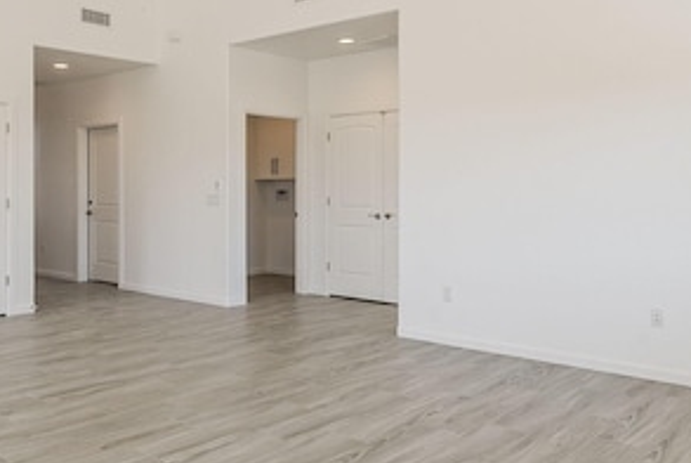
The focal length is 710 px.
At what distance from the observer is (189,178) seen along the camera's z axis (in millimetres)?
7658

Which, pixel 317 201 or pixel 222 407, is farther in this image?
pixel 317 201

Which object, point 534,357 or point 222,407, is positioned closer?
point 222,407

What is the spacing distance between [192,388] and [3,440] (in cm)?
120

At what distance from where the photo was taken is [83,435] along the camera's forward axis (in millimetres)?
3559

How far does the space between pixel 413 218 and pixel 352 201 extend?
2192mm

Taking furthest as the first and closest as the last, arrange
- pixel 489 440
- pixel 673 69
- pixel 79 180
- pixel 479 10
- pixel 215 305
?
pixel 79 180
pixel 215 305
pixel 479 10
pixel 673 69
pixel 489 440

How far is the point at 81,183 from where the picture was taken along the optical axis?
934 cm

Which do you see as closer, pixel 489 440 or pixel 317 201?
pixel 489 440

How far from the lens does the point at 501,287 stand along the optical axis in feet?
17.9

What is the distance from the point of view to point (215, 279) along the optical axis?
24.6 ft

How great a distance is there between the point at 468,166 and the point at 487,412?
6.98 ft

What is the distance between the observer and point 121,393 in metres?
4.30

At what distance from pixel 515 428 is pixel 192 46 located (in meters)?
5.49

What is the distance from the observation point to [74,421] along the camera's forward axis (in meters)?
3.77

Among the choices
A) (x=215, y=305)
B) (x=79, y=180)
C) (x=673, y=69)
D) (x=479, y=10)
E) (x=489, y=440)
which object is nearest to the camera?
(x=489, y=440)

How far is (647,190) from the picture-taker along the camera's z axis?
4742 millimetres

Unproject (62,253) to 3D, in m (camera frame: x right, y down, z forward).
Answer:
(-4.00, 0.30, 9.77)

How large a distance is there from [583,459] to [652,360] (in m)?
1.68

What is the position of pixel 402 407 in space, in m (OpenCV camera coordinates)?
(0.31, 0.99, 4.11)

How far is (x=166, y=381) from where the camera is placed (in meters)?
4.57

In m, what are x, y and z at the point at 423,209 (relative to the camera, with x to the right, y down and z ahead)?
(0.63, -0.20, 5.85)

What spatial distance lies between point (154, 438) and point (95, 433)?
12.6 inches
